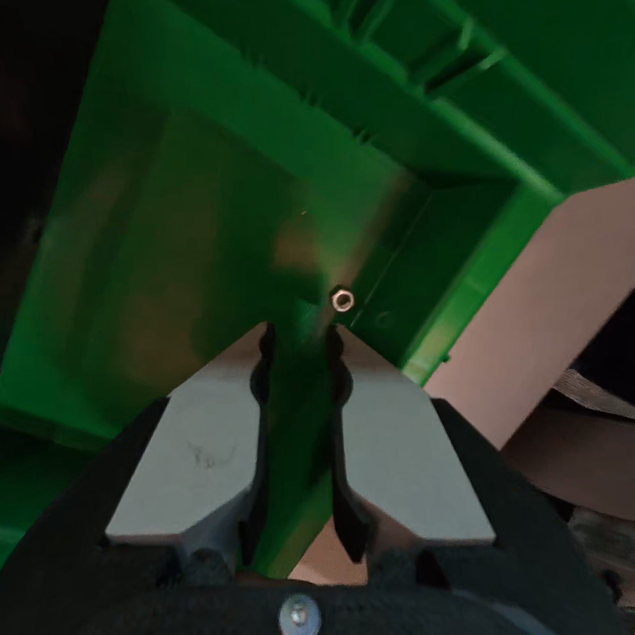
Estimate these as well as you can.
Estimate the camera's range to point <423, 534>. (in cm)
approximately 6.0 cm
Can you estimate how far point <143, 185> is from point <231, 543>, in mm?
approximately 133 mm
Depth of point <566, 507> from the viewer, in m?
approximately 1.201 m
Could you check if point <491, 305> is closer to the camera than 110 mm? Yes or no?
no
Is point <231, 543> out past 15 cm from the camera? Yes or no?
no
